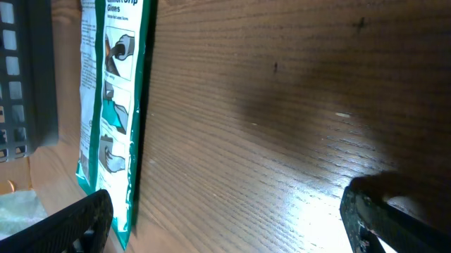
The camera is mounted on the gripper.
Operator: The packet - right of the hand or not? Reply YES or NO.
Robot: NO.
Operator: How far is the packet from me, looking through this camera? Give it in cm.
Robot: It's 19.5 cm away.
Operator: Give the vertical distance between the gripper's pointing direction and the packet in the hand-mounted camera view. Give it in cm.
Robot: Looks like 7.4 cm up.
